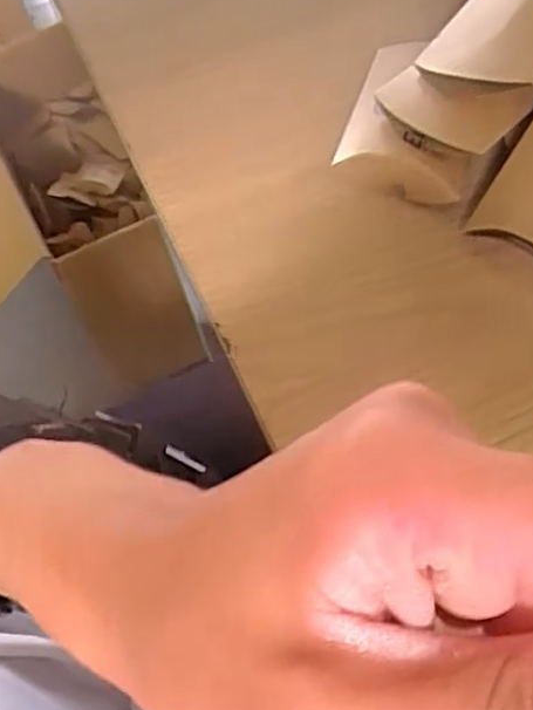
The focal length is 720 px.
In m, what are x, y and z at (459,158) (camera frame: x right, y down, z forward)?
(0.083, -0.083, 0.308)

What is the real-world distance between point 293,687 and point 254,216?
0.242 m

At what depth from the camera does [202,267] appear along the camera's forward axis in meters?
0.320

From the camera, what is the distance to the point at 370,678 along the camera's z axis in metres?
0.116

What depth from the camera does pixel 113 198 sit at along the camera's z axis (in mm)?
931

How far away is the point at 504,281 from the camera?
0.954 ft

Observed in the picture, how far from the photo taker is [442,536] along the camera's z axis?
0.111m

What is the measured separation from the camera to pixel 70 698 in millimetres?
382

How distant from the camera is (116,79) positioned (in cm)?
37.4

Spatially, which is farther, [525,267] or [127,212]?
[127,212]

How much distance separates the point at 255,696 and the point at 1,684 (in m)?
0.289

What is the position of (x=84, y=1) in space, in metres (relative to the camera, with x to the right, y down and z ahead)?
(-0.095, -0.186, 0.402)

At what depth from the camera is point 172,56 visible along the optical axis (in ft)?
1.244

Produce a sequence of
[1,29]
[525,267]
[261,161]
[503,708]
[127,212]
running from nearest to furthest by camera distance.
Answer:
[503,708] → [525,267] → [261,161] → [127,212] → [1,29]

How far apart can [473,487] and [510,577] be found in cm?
1.5

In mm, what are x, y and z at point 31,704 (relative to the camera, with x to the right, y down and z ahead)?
(-115, 172, 354)

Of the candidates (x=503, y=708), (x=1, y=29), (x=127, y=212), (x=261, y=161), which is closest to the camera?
(x=503, y=708)

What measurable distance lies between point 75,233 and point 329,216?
0.654m

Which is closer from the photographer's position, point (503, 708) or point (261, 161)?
point (503, 708)

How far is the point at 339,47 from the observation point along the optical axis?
14.98 inches

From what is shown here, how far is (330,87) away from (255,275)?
0.115 metres

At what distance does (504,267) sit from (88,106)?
35.07 inches

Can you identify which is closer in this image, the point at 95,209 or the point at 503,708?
the point at 503,708
